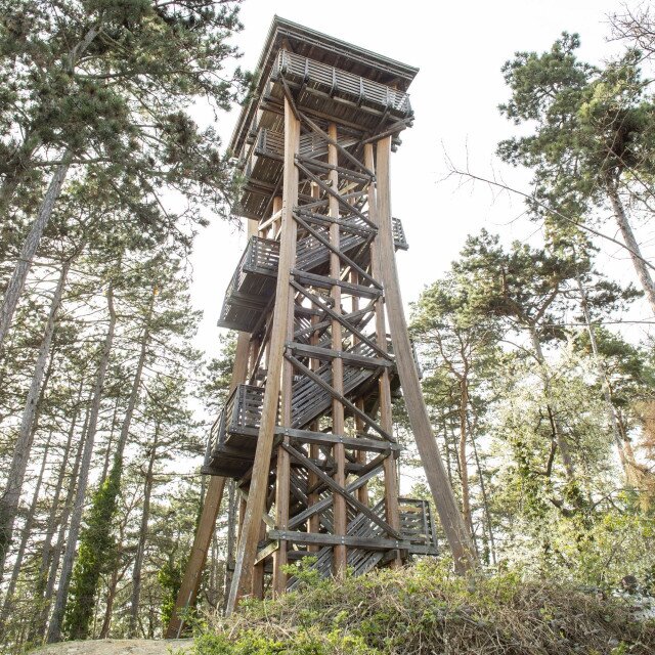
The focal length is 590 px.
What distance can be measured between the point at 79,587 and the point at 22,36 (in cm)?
1573

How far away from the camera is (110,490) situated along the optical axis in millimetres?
19125

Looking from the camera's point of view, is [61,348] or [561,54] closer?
[561,54]

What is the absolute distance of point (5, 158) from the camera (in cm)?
791

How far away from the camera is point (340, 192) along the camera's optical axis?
49.8 feet

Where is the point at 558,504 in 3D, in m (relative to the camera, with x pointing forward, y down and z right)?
(12.98, 3.91, 5.11)

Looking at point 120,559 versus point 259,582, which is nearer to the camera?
point 259,582

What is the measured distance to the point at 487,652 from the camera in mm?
4008

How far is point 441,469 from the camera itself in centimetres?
1020

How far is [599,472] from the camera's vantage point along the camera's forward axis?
14336 millimetres

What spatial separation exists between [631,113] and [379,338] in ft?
19.6

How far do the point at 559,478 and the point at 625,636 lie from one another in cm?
1038

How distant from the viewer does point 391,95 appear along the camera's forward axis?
47.7 ft

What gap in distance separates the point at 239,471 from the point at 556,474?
24.9ft

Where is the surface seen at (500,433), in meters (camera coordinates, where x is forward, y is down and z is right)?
(15.55, 2.81, 4.60)

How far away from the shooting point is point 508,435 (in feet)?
49.2

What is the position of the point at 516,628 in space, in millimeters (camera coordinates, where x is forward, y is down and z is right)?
(4180, 2148, 1346)

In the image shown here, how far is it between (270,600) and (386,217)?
32.8 ft

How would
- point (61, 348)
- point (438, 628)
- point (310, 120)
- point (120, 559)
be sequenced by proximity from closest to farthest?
point (438, 628)
point (310, 120)
point (61, 348)
point (120, 559)

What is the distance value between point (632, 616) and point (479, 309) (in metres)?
15.2

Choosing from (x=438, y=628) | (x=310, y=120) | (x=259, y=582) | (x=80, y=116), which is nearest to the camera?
(x=438, y=628)

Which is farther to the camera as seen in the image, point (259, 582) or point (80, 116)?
point (259, 582)

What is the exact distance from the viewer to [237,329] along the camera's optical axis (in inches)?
578
